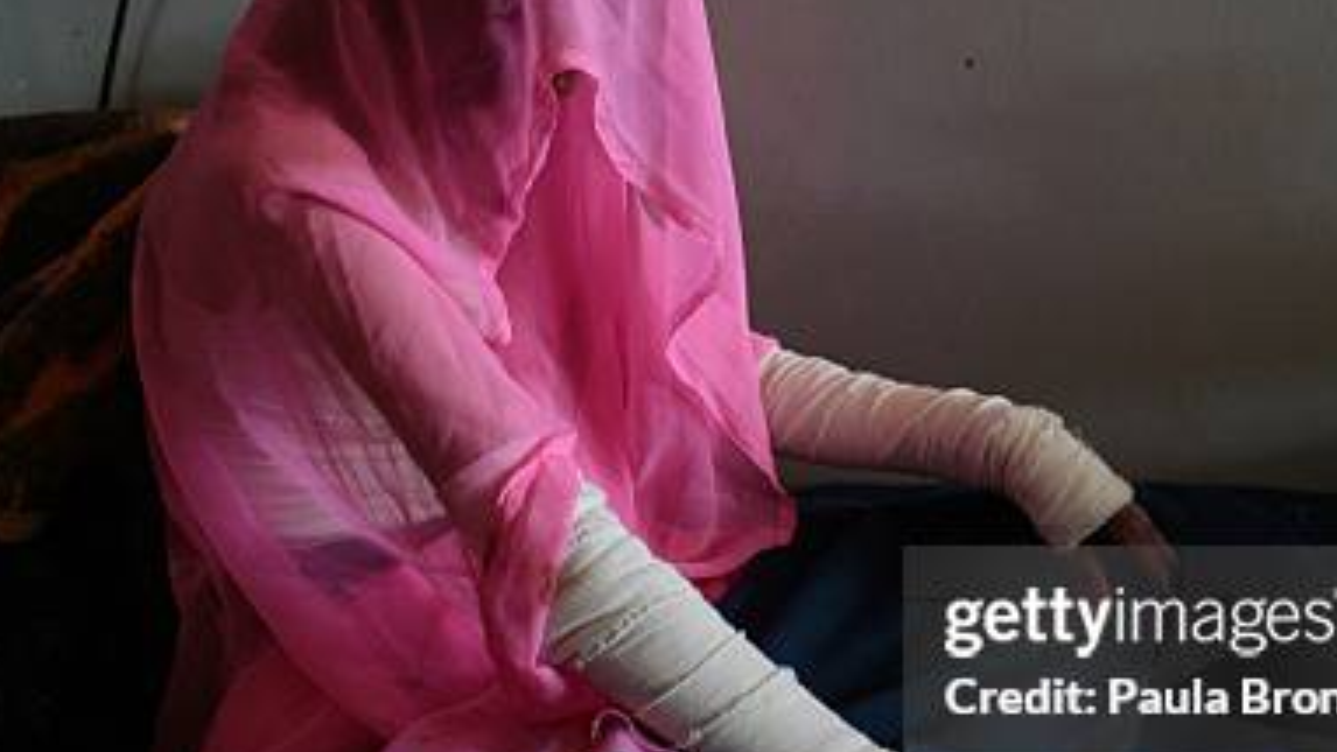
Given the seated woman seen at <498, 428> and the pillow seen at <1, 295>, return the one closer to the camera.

the seated woman

